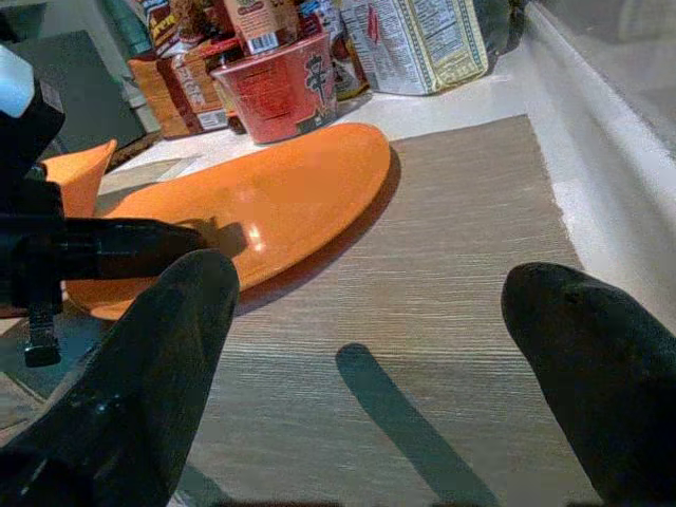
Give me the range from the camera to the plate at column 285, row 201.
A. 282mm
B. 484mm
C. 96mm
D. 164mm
A. 282mm
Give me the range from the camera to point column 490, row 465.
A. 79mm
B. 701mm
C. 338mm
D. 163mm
D. 163mm
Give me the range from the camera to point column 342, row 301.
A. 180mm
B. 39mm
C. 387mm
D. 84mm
A. 180mm
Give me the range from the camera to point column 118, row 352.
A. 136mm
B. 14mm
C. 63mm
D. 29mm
C. 63mm
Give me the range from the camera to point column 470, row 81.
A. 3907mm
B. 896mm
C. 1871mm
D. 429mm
D. 429mm
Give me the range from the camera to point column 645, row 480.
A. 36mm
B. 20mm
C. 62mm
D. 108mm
C. 62mm
